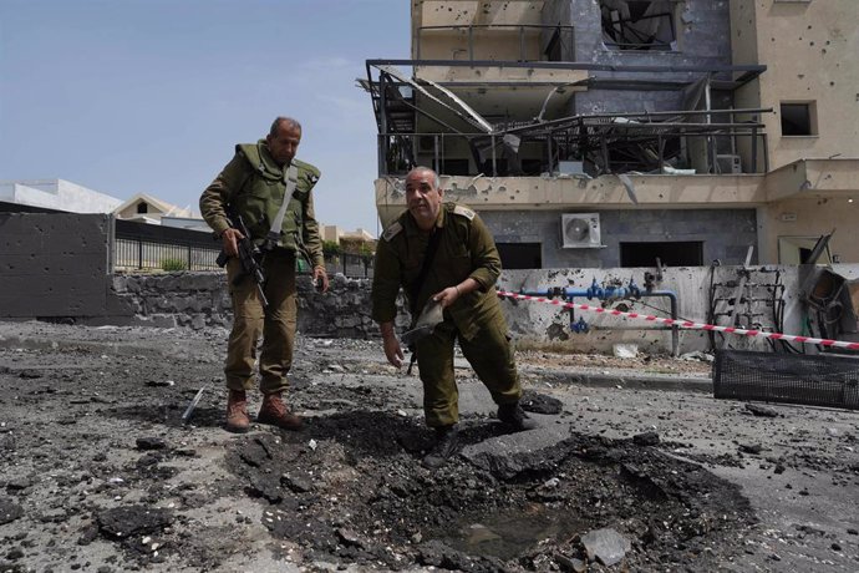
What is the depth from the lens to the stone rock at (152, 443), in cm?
300.6
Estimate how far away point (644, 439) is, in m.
3.79
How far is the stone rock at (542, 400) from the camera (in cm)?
474.2
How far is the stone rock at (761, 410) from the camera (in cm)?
539.1
